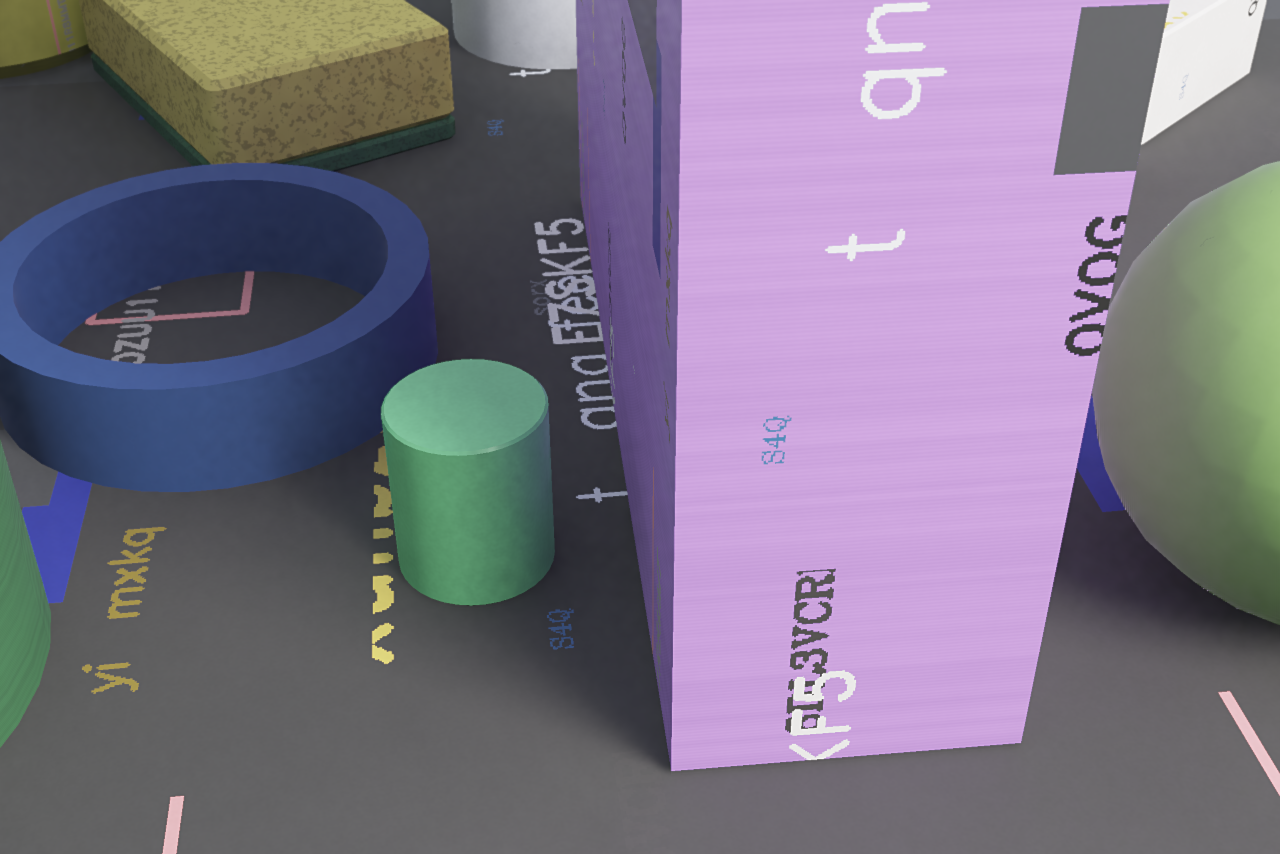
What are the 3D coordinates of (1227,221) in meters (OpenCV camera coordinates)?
(0.092, -0.032, 0.248)

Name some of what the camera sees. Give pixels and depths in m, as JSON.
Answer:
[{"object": "cylinder", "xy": [470, 480], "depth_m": 0.261}]

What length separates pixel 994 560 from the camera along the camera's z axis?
22.6cm

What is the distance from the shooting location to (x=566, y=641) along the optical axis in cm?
27.0

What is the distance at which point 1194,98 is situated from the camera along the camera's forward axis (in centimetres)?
44.0

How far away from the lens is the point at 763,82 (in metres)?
0.179

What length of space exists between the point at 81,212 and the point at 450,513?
0.447 ft

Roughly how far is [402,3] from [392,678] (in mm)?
226

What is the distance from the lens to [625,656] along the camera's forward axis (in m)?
0.267

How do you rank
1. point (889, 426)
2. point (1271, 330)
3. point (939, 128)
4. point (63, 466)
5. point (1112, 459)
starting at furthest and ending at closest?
point (63, 466), point (1112, 459), point (1271, 330), point (889, 426), point (939, 128)

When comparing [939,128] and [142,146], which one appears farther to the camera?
[142,146]

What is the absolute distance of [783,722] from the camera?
24.1 centimetres

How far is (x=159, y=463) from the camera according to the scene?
0.300 meters

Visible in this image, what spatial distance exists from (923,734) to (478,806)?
0.070 meters

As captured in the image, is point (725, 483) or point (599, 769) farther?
point (599, 769)

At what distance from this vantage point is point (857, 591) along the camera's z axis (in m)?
0.227

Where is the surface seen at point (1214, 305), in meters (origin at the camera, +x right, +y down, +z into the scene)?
(0.088, -0.019, 0.240)

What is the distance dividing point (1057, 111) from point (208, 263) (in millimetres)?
237
